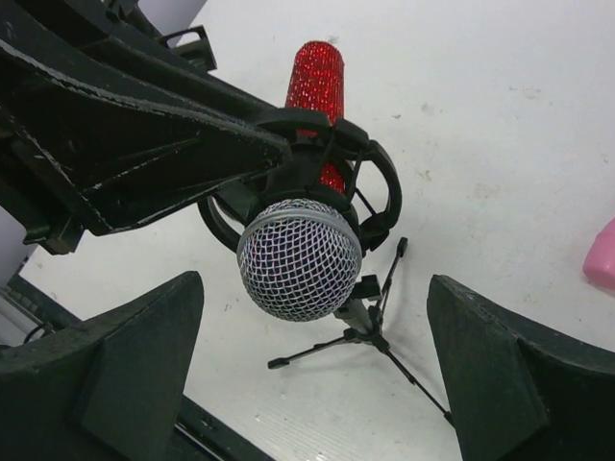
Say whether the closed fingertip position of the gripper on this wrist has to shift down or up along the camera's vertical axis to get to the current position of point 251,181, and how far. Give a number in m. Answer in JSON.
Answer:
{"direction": "up", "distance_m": 0.040}

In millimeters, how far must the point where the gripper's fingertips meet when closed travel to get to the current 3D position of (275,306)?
22

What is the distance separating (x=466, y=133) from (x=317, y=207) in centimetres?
39.3

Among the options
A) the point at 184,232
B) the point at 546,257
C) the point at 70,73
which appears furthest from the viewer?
the point at 184,232

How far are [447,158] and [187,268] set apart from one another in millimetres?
355

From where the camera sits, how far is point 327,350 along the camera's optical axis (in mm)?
448

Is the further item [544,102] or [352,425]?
[544,102]

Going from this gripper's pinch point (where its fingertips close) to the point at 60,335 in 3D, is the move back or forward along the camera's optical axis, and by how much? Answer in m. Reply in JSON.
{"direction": "back", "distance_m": 0.059}

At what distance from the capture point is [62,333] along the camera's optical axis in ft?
0.30

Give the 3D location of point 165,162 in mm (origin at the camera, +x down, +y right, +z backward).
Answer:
(-27, -56, -167)

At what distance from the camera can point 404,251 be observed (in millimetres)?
459

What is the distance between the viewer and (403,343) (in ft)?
1.39

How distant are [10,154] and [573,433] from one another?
180mm

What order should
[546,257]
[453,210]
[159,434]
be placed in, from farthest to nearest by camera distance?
[453,210] > [546,257] > [159,434]

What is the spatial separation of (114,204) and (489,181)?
0.41 m

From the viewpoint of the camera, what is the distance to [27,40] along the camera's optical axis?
0.12 metres

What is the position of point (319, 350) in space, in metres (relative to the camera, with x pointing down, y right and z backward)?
(0.129, 0.013, -0.450)

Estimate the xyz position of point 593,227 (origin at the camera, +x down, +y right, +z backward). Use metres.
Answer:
(-0.003, 0.286, -0.403)

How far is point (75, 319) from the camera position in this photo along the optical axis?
58.7cm

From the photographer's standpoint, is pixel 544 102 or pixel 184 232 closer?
pixel 544 102

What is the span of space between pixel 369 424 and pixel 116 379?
0.37 meters

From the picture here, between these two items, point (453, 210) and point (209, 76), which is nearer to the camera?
point (209, 76)

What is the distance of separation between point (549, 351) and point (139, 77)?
0.529 ft

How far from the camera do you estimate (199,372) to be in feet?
1.61

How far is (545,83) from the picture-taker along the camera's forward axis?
0.48 meters

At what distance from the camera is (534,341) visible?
8.3cm

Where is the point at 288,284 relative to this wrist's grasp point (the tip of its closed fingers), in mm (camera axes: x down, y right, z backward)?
(2, -9, -6)
